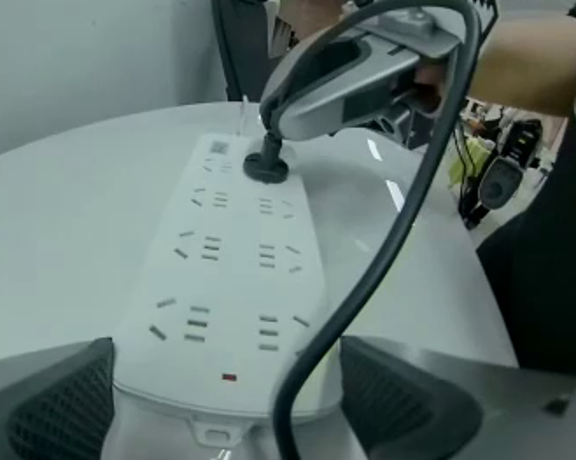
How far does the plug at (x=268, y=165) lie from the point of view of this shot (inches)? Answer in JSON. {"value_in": 5.5}
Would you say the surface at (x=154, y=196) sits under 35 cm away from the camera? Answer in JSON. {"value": true}
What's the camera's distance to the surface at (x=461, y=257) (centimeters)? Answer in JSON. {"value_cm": 24.5}
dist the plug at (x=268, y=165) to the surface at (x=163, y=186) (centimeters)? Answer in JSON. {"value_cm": 12.7}
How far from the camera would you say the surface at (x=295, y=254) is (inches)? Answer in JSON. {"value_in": 4.7}
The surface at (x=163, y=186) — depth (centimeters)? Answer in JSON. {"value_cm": 21.7}
